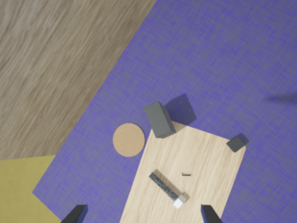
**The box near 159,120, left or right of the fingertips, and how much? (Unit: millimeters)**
11mm to the right

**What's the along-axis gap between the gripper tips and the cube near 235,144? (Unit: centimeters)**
~30.0cm

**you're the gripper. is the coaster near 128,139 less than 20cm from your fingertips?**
nope

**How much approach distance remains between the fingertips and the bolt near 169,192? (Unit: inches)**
~11.4in

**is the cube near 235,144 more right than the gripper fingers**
yep

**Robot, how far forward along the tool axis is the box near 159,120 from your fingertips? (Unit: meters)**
~0.285m

